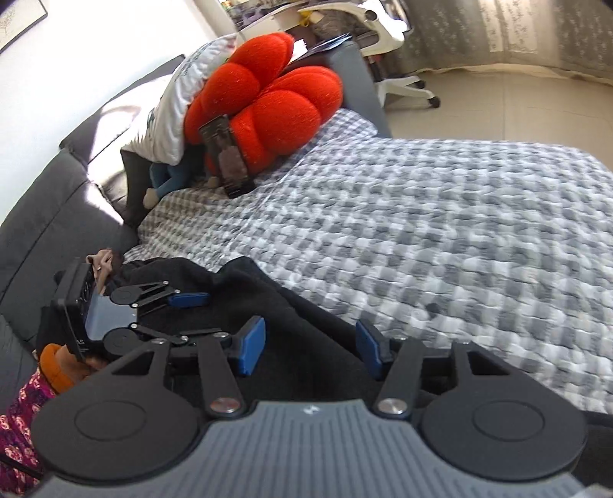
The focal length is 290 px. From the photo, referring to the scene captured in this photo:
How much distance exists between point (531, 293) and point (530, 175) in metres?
0.168

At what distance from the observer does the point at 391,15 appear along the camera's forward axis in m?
0.888

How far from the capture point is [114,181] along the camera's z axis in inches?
29.66

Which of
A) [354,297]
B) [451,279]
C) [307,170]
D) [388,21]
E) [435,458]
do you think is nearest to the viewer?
[435,458]

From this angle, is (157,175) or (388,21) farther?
(388,21)

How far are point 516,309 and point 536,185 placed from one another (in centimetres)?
16.8

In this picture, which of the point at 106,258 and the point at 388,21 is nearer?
the point at 106,258

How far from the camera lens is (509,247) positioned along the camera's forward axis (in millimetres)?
227

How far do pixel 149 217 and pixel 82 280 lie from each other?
56.8 cm

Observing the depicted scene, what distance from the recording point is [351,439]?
0.045m

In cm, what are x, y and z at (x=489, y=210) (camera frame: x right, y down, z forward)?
(19.7, -4.9, 26.4)

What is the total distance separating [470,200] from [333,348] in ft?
0.739

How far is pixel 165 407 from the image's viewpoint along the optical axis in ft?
0.165

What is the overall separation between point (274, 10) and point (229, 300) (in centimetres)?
134.9

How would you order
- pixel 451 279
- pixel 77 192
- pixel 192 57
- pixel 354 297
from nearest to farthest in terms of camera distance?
1. pixel 451 279
2. pixel 354 297
3. pixel 192 57
4. pixel 77 192

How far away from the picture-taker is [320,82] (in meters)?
0.523

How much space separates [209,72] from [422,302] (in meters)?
0.691

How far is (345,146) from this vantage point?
1.621ft

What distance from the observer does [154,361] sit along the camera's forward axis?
2.72 inches

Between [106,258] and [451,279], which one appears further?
[106,258]

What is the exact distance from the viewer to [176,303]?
0.337 m

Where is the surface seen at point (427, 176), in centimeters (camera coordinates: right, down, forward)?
(15.7, -10.4, 34.4)

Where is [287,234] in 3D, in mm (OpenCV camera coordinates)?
(-29, -29, 399)
